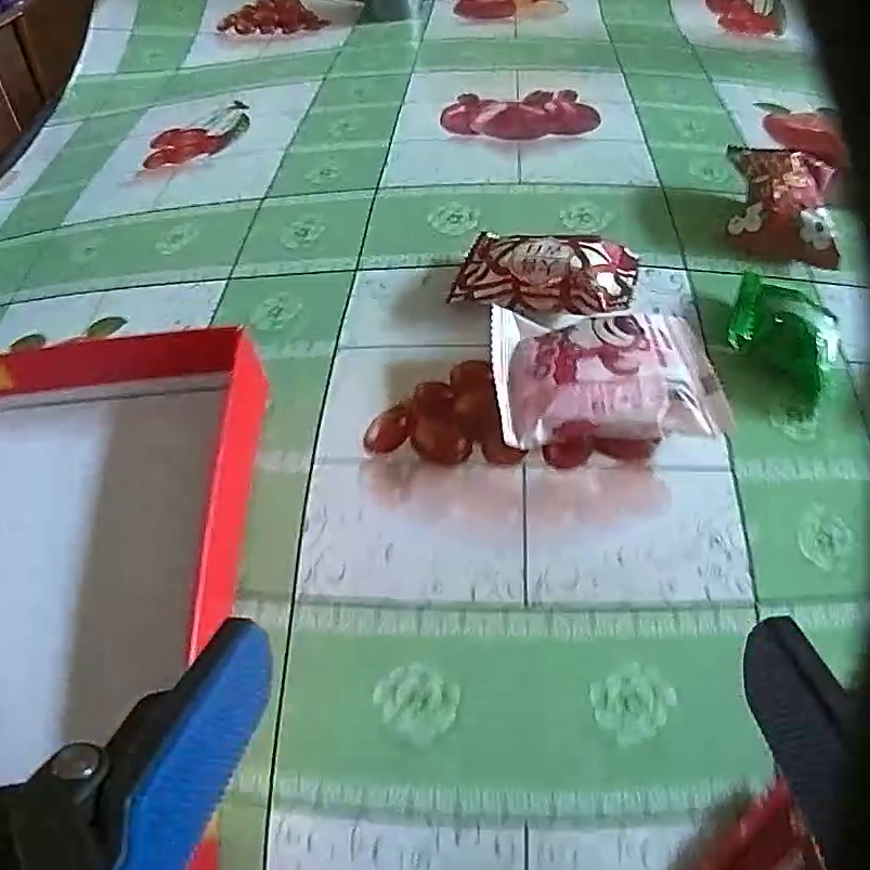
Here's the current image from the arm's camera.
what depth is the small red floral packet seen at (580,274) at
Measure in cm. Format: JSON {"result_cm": 22.3}
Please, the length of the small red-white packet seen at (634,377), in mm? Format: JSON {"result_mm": 74}
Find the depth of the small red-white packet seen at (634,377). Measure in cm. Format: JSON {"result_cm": 20.1}
